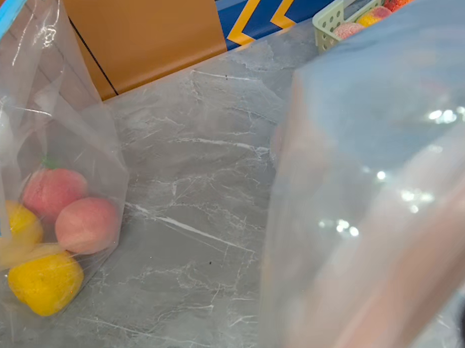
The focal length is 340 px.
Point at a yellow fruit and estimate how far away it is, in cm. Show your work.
Position in the image: (47, 279)
Edge pixels: (38, 258), (58, 311)
Span in the image = √((58 − 38)² + (311 − 258)²) = 57 px
Actual span ≈ 5.6 cm
Distance from the camera = focal length × actual span / span in the image = 340 × 5.6 / 57 = 33.4 cm
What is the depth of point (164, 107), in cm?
51.9
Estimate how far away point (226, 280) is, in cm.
37.2
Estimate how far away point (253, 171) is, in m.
0.441
